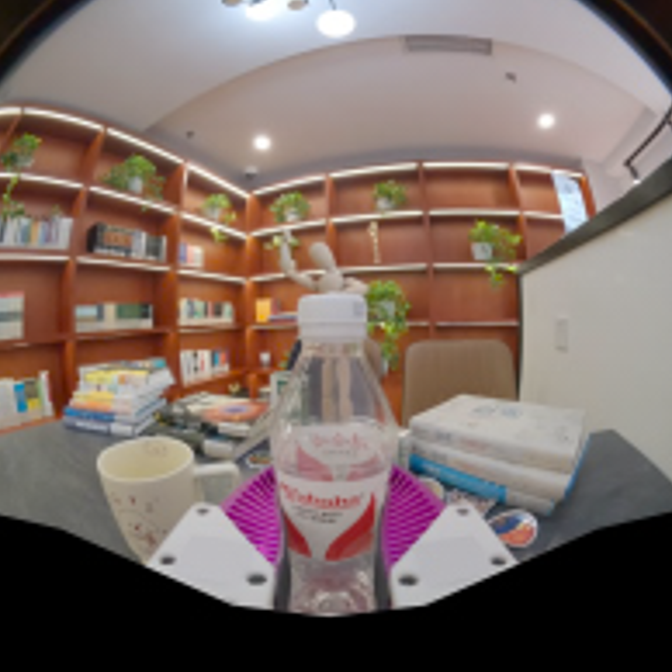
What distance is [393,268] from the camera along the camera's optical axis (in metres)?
2.180

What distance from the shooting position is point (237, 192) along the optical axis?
2399 mm

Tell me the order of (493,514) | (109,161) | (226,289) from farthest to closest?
(226,289) > (109,161) > (493,514)

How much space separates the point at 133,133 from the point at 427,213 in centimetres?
219.5

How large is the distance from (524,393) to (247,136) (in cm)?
240.2

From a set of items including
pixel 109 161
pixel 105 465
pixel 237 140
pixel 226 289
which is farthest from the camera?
pixel 226 289

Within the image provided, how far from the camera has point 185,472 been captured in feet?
0.609

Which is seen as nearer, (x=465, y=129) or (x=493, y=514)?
(x=493, y=514)

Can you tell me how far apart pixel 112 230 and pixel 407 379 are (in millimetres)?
1802

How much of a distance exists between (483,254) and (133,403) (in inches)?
85.70

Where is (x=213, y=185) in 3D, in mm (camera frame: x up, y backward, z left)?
(1324, -2256, 1065)

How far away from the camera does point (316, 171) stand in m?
2.395

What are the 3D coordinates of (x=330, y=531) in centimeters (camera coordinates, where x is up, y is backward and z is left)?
(-7.9, -10.5, 0.2)

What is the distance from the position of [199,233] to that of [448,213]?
198.7 centimetres

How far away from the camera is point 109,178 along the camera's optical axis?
1246 millimetres

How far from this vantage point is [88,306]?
1.266 metres

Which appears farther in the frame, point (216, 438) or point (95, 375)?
point (95, 375)

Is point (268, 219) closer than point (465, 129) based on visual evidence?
No

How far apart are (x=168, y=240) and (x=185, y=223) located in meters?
0.270

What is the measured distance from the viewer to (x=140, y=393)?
527 millimetres

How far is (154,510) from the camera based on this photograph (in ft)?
0.517

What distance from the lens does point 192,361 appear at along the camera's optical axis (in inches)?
82.08

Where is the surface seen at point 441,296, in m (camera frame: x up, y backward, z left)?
(0.306, -2.207, -0.806)
